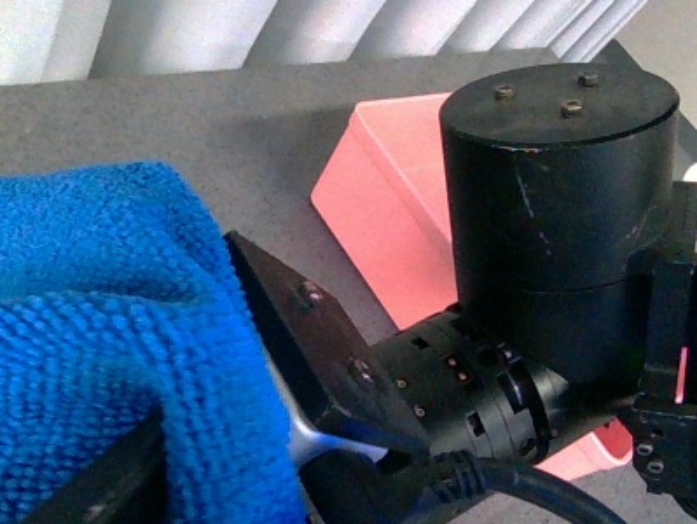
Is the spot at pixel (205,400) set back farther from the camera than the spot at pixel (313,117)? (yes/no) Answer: no
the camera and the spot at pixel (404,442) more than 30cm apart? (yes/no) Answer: no
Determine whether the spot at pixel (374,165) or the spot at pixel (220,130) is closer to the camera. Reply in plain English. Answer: Looking at the spot at pixel (374,165) and the spot at pixel (220,130), the camera sits closer to the spot at pixel (374,165).
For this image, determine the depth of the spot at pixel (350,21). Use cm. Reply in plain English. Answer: The spot at pixel (350,21) has a depth from the camera of 71.6cm.
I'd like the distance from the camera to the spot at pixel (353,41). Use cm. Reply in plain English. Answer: The distance between the lens and the spot at pixel (353,41) is 75.8cm.
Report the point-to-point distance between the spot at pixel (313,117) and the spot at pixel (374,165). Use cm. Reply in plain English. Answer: The segment joining the spot at pixel (313,117) and the spot at pixel (374,165) has a length of 17.9cm.
